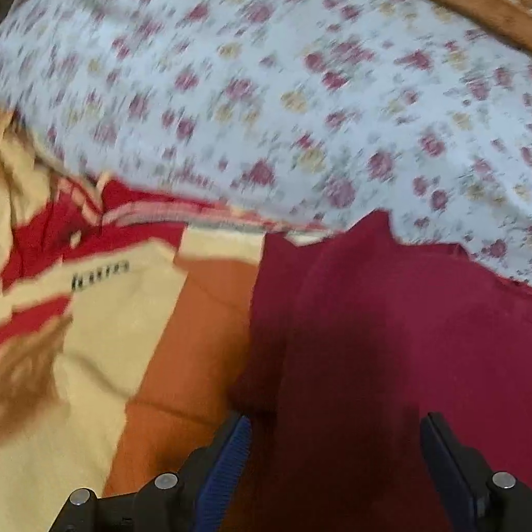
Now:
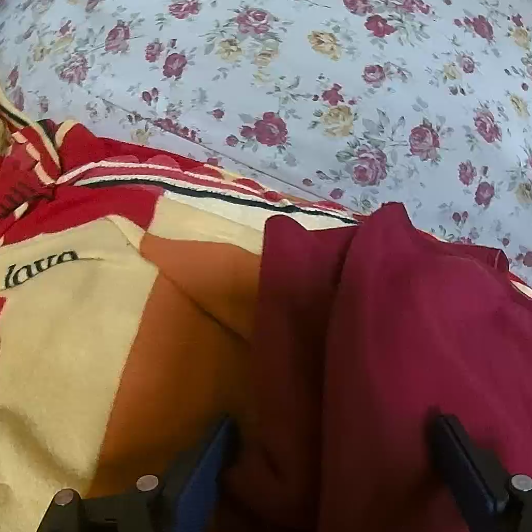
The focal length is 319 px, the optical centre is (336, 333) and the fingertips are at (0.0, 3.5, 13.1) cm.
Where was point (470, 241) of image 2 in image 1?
[435, 241]
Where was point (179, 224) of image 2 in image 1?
[201, 247]
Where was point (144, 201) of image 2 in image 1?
[174, 232]
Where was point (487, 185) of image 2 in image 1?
[440, 193]
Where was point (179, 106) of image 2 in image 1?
[192, 161]
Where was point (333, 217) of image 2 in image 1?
[318, 234]
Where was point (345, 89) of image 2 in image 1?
[313, 135]
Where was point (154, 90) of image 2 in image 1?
[173, 149]
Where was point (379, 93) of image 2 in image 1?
[340, 134]
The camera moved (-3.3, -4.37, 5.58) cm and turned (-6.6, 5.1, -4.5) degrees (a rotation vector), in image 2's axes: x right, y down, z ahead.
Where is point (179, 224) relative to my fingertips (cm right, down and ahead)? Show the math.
In image 1: (201, 247)
Lens distortion: noticeable, but triangulation still works here
With the camera's turn undone = (201, 247) rotated by (6.6, -5.1, 4.5) degrees = (169, 189)
Shift in y = 189 - 224 = -35 px
Pixels from centre = 189 - 333 = -144 px
Depth = (focal length * move down - pixels from centre * move ahead) / shift = (319 * (-4.37) - (-144) * 5.58) / (-35) = (-1394.03 - (-803.52)) / (-35) = -590.51 / (-35) = 16.9 cm
Right of the camera ≈ -9.6 cm
Down from the camera ≈ -6.7 cm
Offset = (right, down, depth) - fingertips = (-9.6, -6.7, 16.9) - (0.0, 3.5, 13.1) = (-9.6, -10.2, 3.8) cm
Is that point where the fingertips would close? no
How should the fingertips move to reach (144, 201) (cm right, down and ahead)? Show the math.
In image 1: (174, 232)
Lens distortion: too large to triangulate
Estimated depth ≈ 16.3 cm
Right of the camera ≈ -12.3 cm
Down from the camera ≈ -8.5 cm
Offset = (right, down, depth) - fingertips = (-12.3, -8.5, 16.3) - (0.0, 3.5, 13.1) = (-12.3, -12.0, 3.2) cm
Is that point where the fingertips would close? no
